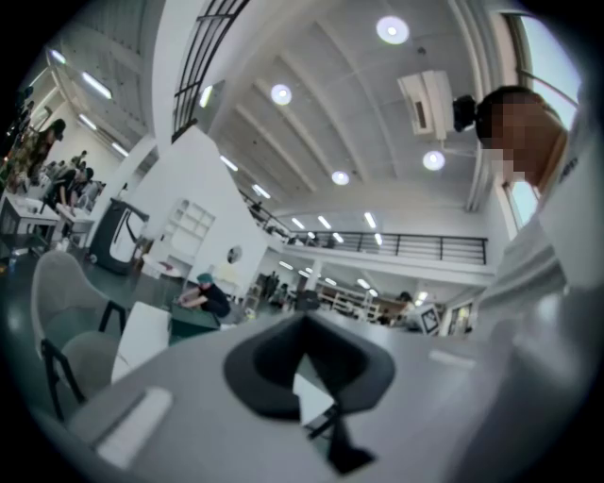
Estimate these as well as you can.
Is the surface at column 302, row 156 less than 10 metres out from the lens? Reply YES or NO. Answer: YES.
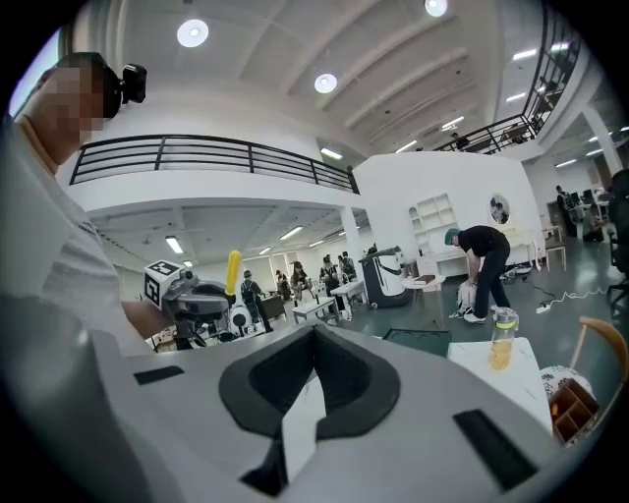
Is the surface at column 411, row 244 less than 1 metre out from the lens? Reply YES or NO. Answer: NO.
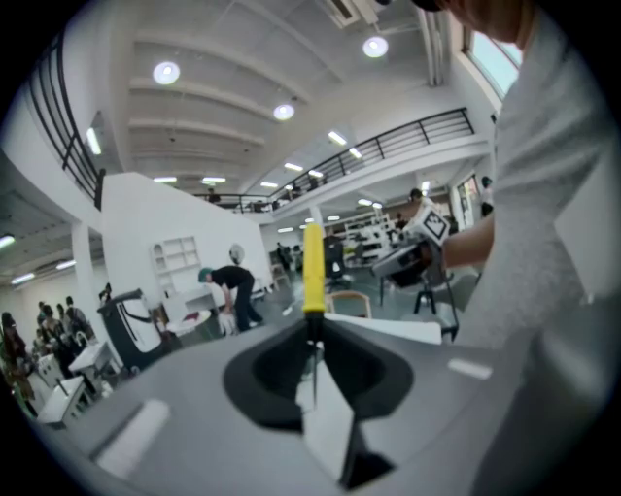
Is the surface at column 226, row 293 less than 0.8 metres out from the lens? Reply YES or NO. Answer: NO.
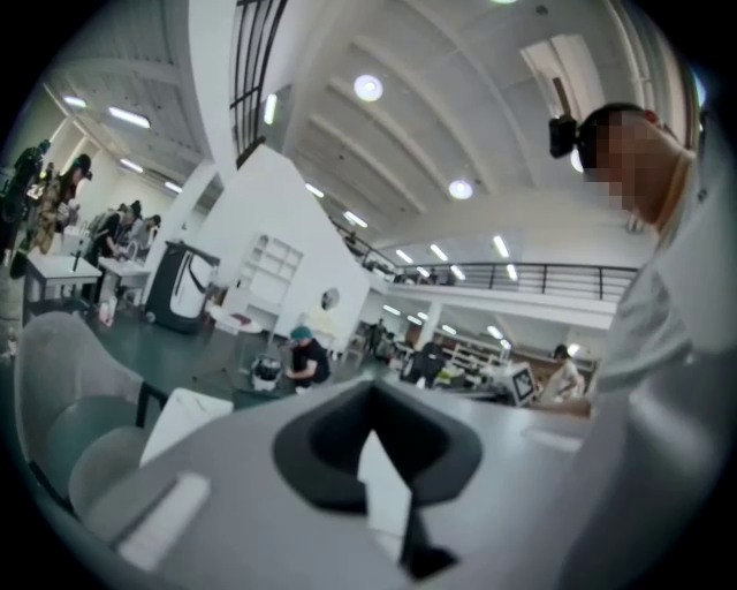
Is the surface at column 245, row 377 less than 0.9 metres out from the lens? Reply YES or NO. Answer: NO.
